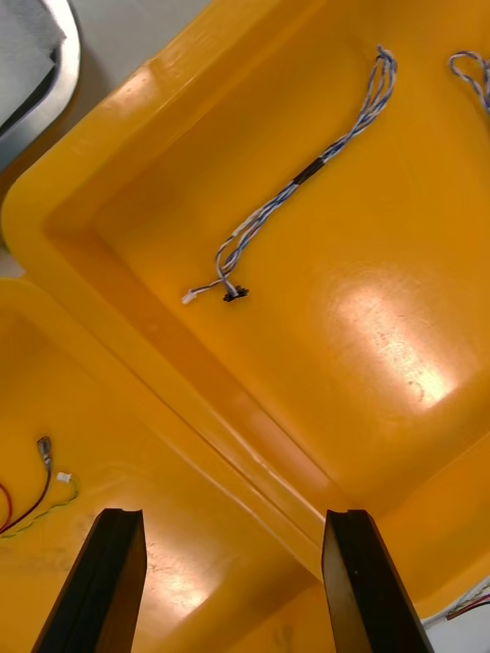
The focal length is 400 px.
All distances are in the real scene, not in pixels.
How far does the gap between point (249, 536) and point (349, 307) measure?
185 mm

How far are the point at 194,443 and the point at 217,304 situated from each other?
0.280ft

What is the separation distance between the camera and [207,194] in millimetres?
226

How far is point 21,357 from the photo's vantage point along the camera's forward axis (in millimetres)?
238

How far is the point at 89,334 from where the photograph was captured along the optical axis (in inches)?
6.89

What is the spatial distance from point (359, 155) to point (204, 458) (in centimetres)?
18.9

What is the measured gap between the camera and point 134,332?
178mm

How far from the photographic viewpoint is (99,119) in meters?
0.15

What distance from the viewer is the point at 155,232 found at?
22.8 centimetres

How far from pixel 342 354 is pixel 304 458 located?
7.8 cm

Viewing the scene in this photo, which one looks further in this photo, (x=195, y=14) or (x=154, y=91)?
(x=195, y=14)

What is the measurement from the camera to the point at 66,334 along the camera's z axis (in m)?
0.17

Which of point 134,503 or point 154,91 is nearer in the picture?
point 154,91

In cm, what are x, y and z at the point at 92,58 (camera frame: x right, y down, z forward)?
(-7.3, -13.6, 20.3)

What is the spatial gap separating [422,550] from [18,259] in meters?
0.30

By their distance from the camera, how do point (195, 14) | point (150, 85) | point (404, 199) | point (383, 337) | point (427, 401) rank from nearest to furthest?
point (150, 85) → point (195, 14) → point (404, 199) → point (383, 337) → point (427, 401)

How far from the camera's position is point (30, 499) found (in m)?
0.26

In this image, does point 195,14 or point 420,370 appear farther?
point 420,370

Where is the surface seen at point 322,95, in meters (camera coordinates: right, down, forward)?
(0.047, -0.127, 0.219)

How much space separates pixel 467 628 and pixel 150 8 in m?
0.55

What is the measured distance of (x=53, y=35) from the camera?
17.9cm

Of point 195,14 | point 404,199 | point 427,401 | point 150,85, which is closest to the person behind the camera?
point 150,85

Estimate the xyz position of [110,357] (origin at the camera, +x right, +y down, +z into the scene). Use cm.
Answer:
(-5.6, 1.4, 17.9)
